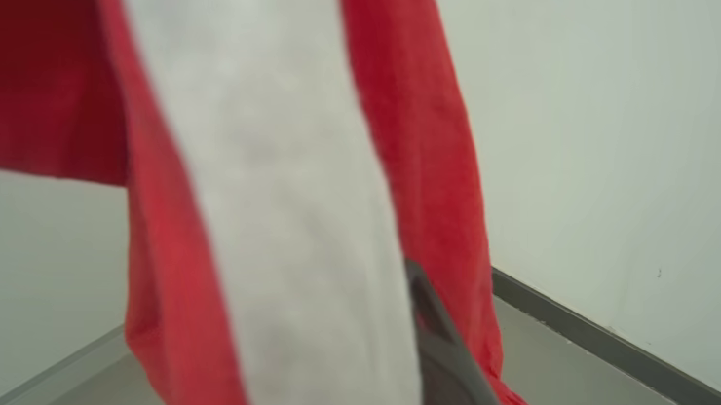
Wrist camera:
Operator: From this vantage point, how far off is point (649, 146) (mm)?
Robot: 489 millimetres.
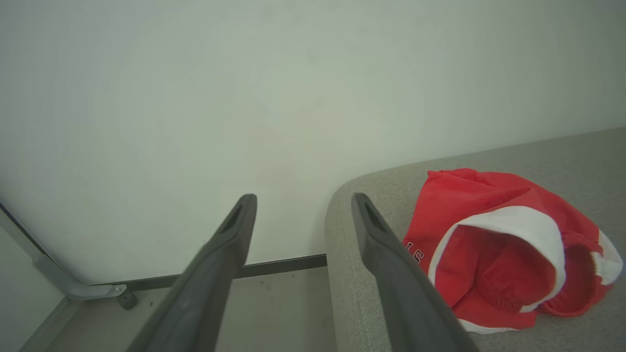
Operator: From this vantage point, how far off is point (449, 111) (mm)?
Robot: 483 millimetres.
